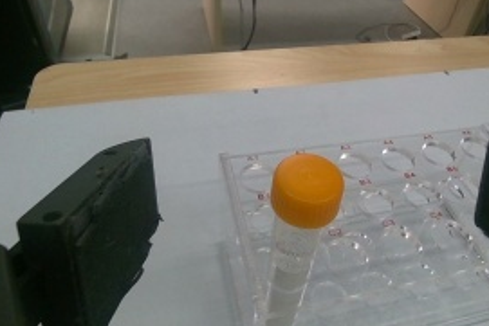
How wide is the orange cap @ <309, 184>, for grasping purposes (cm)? 2.0
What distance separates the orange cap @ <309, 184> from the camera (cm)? 11.1
